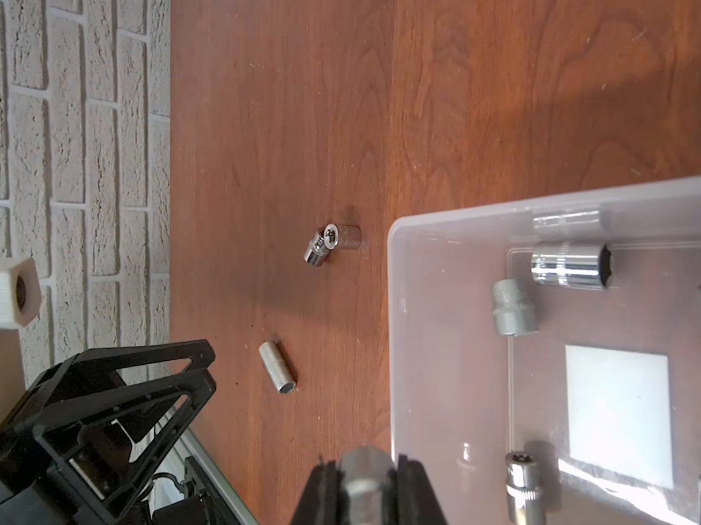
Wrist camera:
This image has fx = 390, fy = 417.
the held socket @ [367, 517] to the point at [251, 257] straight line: 14.0 inches
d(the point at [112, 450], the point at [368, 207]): 7.9 inches
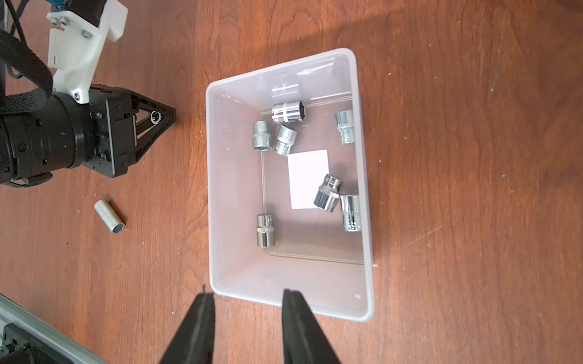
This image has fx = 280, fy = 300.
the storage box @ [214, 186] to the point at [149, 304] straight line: 8.2 inches
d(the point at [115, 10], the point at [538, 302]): 14.2 inches
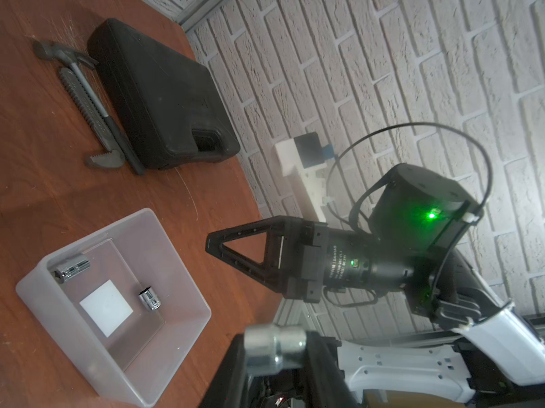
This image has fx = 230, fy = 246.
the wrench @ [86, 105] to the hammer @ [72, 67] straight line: 1.8 inches
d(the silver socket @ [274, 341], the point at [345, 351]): 15.3 inches
